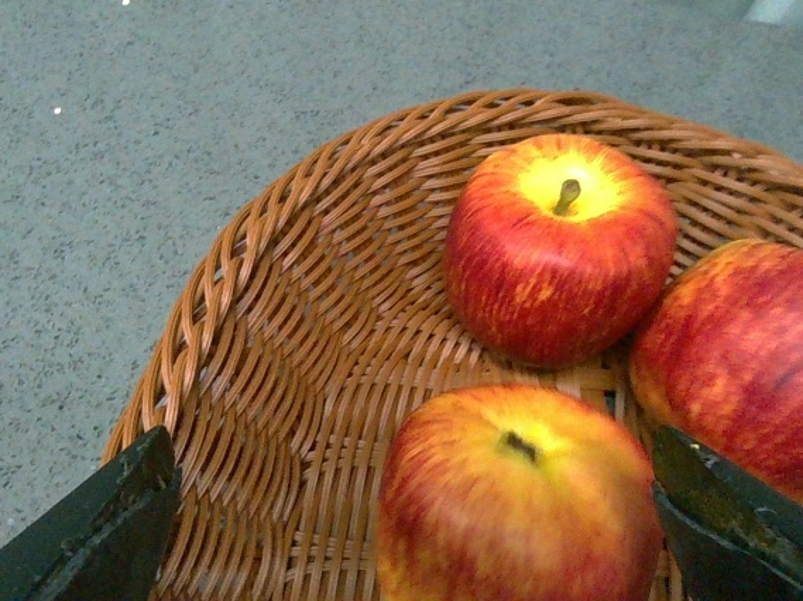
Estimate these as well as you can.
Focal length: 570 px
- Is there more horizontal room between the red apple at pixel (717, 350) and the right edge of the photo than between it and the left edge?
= no
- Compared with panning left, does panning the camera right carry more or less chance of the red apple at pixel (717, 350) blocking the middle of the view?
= more
